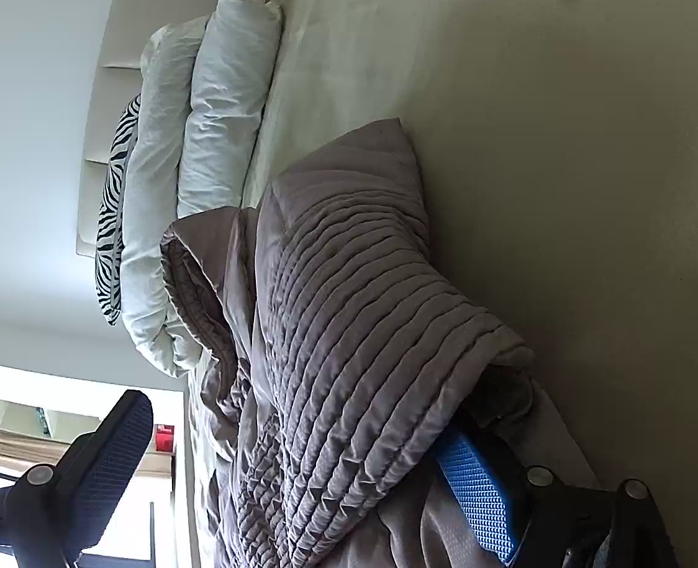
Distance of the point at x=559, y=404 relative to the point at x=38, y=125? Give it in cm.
211.8 cm
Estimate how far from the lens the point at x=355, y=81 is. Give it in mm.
283 mm
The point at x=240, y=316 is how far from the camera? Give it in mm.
325 mm
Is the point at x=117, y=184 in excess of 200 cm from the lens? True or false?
False
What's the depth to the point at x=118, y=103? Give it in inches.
51.8 in
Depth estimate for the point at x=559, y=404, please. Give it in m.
0.107 m
